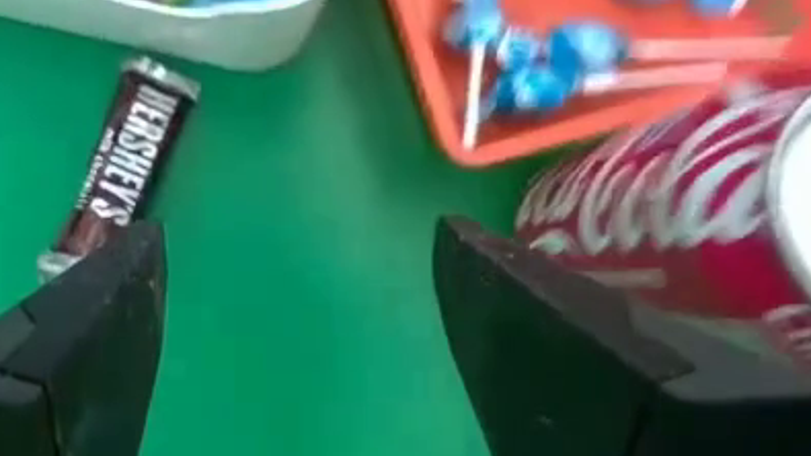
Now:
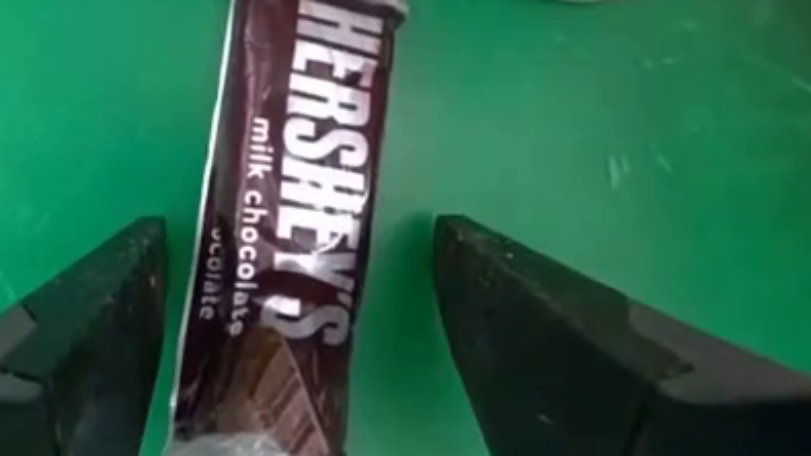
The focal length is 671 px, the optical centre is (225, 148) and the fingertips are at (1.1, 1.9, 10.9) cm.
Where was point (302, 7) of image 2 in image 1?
[141, 88]
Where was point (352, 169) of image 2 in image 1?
[148, 159]
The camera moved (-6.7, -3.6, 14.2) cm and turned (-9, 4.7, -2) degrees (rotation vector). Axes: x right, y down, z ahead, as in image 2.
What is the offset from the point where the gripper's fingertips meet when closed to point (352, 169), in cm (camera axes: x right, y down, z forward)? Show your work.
In image 1: (148, 159)
Lens distortion: small
Corrected for the turn = (148, 159) rotated by (9, -4.7, 2) degrees = (92, 49)
Disparity in x = 92 − 352 = -260 px
Pixels from centre = 92 − 225 = -133 px
Depth = (focal length × move right − pixels from centre × move ahead) ÷ disparity = (671 × (-6.7) − (-133) × 14.2) ÷ (-260) = (-4495.7 − (-1888.6)) ÷ (-260) = -2607.1 ÷ (-260) = 10.0 cm
Right of the camera = (x − centre x) × depth ÷ focal length = (352 − 225) × 10.0 ÷ 671 = 1.9 cm
Down from the camera = (y − centre y) × depth ÷ focal length = (169 − 148) × 10.0 ÷ 671 = 0.3 cm
From the fingertips = (right, down, depth) − fingertips = (1.9, 0.3, 10.0) − (1.1, 1.9, 10.9) = (0.8, -1.6, -0.9) cm
Would the fingertips close on that exact spot? maybe
